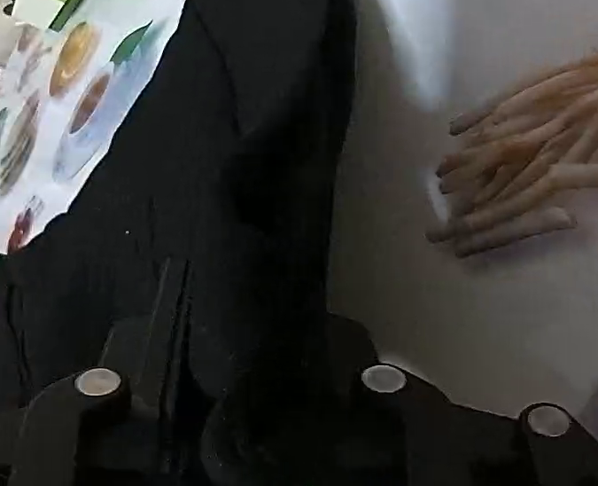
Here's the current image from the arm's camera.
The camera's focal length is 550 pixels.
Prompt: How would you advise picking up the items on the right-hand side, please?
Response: Please close the gripper gently around the middle of the bunch, as the pieces look slender and could shift or slip apart.

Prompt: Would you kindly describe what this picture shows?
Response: The picture shows a bunch of slender, brownish, stick-like pieces on a pale grey surface at the right, dark material across the middle and left, part of a white sheet with colourful pictures at the top left, and black gripper parts with silvery round fasteners along the bottom.

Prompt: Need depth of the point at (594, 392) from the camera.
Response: 0.09 m

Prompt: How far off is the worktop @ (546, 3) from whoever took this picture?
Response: 0.11 m

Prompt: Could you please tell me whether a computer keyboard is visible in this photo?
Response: No, there is no computer keyboard in view.

